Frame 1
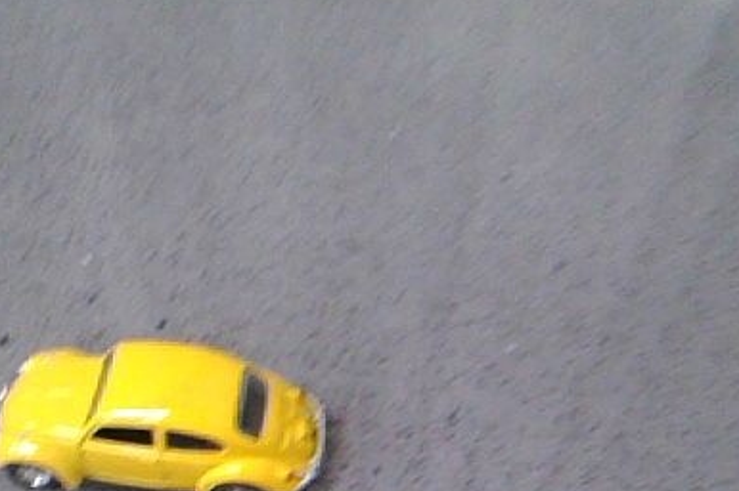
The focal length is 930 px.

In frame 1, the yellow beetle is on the left.
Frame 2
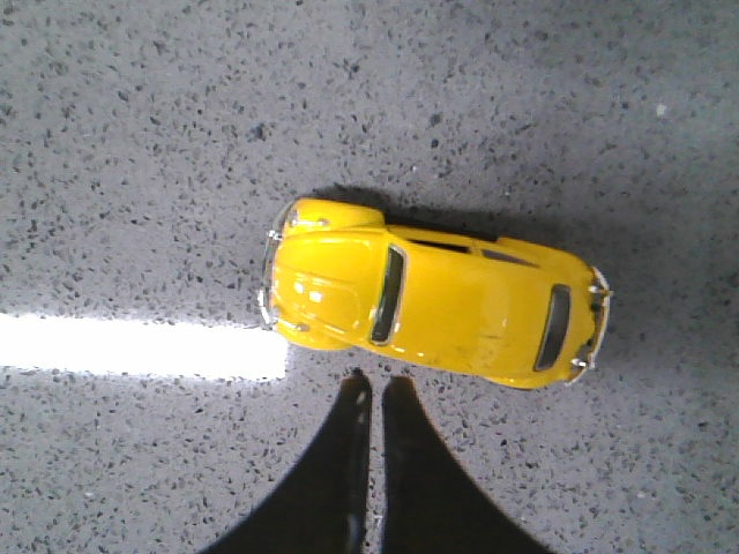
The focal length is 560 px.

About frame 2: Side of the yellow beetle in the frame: right.
